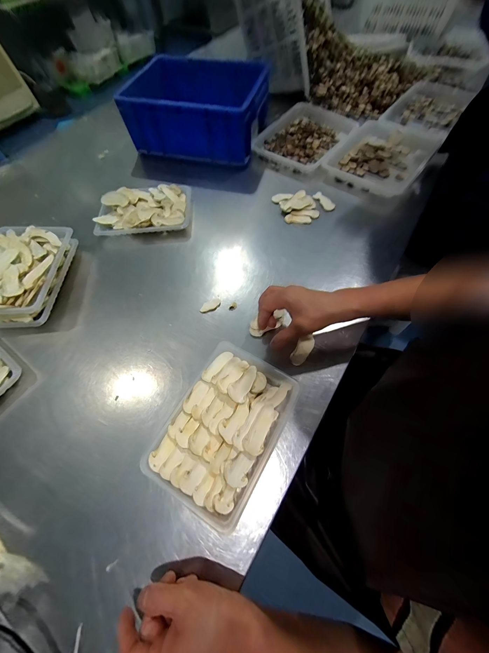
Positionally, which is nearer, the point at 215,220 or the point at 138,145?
the point at 215,220

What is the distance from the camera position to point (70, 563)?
291 mm

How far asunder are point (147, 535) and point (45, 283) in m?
0.425

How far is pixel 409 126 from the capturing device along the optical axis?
638 millimetres

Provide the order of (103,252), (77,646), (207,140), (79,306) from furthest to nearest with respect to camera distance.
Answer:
(207,140), (103,252), (79,306), (77,646)

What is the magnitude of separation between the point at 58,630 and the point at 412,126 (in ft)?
3.894

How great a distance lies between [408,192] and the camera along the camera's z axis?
54.5 cm

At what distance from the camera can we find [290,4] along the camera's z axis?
24.64 inches

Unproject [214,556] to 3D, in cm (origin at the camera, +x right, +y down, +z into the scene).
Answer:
(-3.6, 27.8, 28.1)

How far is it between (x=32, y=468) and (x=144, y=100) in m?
0.779

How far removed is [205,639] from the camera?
21.6cm

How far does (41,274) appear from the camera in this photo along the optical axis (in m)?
0.422

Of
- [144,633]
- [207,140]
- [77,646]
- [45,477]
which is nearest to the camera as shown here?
[144,633]

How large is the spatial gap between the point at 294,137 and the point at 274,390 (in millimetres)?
713

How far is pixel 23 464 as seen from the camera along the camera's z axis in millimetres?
339

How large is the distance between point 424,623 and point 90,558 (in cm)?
35.5

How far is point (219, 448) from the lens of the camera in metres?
0.308

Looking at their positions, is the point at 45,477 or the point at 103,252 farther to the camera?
the point at 103,252

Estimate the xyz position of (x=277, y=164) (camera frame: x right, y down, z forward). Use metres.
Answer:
(0.089, -0.436, 0.627)

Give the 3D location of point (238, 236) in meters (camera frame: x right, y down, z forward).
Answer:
(-0.015, -0.215, 0.559)

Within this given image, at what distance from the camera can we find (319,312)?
0.995ft

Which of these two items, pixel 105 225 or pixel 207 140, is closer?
pixel 105 225

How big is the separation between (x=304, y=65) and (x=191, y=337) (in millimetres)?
837
